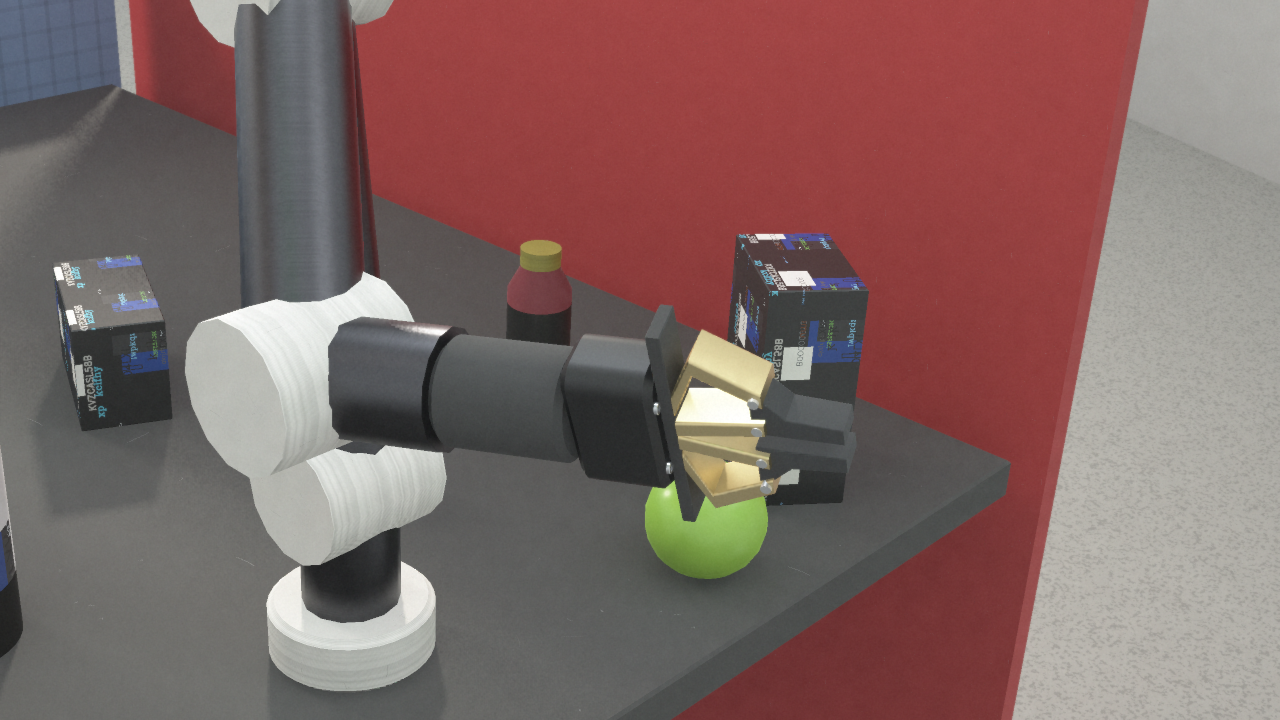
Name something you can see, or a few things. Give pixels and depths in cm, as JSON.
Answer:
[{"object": "bottle", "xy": [539, 296], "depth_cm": 121.0}]

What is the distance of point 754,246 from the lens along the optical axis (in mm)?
1105

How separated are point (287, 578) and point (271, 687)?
0.211 ft

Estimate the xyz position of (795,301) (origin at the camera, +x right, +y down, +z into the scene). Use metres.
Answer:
(0.097, -0.037, 1.045)

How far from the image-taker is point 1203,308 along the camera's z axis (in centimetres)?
386.8

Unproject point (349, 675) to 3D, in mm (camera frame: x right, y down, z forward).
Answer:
(-156, 170, 898)

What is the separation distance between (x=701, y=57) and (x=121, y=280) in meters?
0.475

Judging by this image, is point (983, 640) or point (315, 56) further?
point (983, 640)

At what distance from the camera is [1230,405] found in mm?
3421

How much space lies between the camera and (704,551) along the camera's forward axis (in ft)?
3.253

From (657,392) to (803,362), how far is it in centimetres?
42.5

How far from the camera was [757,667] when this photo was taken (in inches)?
58.51

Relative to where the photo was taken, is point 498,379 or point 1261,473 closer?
point 498,379

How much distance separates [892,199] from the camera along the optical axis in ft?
4.058

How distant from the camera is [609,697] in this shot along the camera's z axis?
0.917 metres

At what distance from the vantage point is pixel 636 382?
2.125 feet

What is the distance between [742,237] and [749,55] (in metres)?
0.229

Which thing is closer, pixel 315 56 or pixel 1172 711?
pixel 315 56
